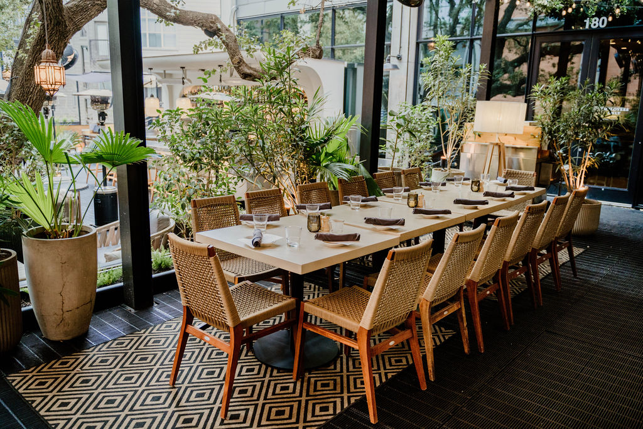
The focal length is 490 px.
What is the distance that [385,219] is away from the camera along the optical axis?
3.33m

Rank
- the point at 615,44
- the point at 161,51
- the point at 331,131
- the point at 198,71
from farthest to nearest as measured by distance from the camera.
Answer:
the point at 161,51 → the point at 198,71 → the point at 615,44 → the point at 331,131

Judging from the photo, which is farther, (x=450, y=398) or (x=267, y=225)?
(x=267, y=225)

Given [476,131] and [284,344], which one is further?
[476,131]

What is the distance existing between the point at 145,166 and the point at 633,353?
3769mm

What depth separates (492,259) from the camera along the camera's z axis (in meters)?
3.35

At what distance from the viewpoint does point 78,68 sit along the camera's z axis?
613 inches

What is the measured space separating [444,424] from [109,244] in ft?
13.4

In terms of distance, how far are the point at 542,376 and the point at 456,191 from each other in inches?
91.4

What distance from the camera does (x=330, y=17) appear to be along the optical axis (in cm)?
1142

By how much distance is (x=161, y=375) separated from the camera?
2.96 meters

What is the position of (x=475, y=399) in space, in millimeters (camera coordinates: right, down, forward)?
(862, 1040, 2779)

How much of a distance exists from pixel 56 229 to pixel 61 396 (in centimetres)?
114

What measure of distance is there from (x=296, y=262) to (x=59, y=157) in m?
1.80

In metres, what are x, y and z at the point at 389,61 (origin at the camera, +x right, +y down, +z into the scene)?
(1.53, -3.44, 11.10)

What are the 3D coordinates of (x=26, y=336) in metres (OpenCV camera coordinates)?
(-2.03, 0.84, 3.41)

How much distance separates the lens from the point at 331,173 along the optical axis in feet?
15.7

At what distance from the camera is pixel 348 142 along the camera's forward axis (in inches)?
207

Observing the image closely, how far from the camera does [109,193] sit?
6945mm

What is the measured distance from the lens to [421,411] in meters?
2.64

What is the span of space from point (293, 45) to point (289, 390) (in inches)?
139

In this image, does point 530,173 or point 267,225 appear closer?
point 267,225

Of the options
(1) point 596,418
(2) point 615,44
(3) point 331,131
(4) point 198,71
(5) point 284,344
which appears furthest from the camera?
(4) point 198,71
